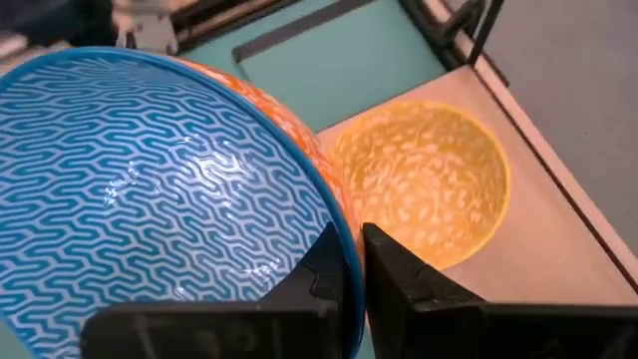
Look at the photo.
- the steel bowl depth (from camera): can't see any steel bowl
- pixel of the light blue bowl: [150, 199]
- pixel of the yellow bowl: [424, 179]
